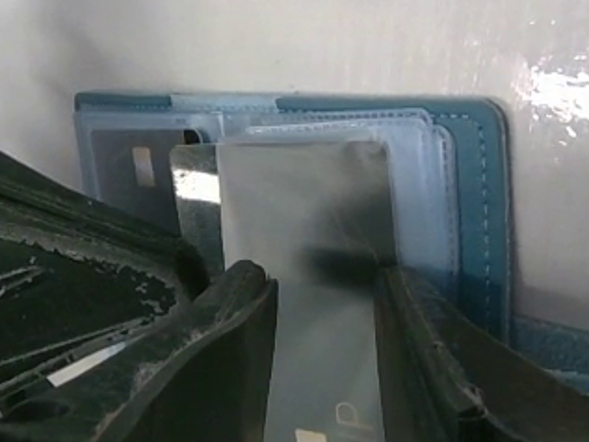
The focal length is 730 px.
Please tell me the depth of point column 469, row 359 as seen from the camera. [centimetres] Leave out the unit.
9.1
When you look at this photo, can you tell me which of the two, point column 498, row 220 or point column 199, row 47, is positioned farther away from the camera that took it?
point column 199, row 47
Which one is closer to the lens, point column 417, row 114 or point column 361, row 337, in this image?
point column 417, row 114
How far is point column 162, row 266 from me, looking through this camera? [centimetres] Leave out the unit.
17.4
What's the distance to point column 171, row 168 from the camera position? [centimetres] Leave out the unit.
18.8
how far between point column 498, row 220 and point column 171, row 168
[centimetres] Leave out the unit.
9.0
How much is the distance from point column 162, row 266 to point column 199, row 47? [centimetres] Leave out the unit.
5.7
